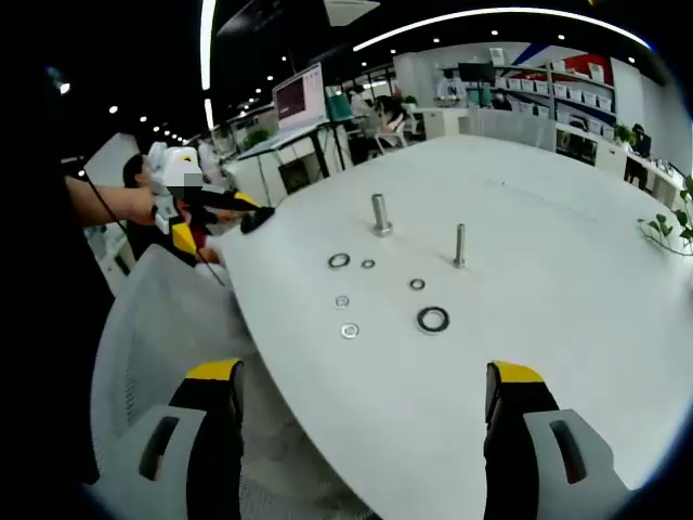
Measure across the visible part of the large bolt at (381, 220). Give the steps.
Physical size ≈ 6.8 cm
Opposite edges: (380, 193), (383, 237)
Size in pixels = sqrt((383 - 380)^2 + (237 - 193)^2) = 44 px
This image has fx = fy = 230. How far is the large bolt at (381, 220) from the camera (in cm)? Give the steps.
Depth = focal length * physical size / size in pixels = 230 * 6.8 / 44 = 35.5 cm
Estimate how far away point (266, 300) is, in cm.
30.2
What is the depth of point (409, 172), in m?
0.571
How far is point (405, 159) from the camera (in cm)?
67.6
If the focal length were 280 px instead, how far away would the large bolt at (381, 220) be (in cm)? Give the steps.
Depth = focal length * physical size / size in pixels = 280 * 6.8 / 44 = 43.3 cm
